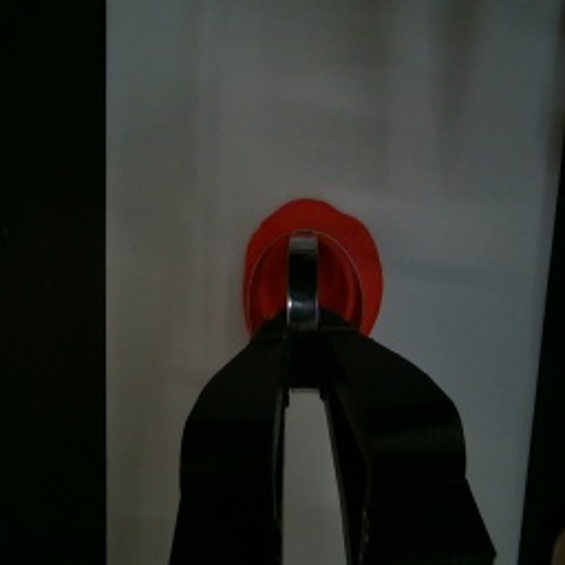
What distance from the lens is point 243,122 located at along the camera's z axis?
213 millimetres

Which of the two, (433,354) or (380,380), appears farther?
(433,354)

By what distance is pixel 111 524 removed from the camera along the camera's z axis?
0.229 meters

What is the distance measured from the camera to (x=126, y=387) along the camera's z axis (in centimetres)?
22.5

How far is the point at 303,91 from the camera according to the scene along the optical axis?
0.211m

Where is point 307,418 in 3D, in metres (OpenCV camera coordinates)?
(0.017, 0.064, 0.219)

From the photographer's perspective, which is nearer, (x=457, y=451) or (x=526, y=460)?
(x=457, y=451)

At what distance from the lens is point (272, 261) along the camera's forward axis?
8.20 inches

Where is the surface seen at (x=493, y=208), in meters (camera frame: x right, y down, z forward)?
(0.129, -0.034, 0.208)

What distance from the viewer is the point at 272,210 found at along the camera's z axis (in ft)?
0.701

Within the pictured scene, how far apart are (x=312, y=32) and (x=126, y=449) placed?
0.232m

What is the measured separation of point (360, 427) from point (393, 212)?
15.4 centimetres

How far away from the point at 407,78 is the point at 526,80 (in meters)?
0.071

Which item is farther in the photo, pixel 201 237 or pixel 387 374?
pixel 201 237

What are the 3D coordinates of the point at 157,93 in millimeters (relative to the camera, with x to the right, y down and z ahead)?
(-77, -89, 216)

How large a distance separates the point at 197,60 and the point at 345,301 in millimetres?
144

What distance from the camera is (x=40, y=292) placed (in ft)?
0.743

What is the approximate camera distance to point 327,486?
0.221 metres

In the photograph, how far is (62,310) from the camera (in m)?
0.227

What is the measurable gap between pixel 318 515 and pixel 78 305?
7.40 inches

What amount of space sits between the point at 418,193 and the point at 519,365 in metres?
0.101
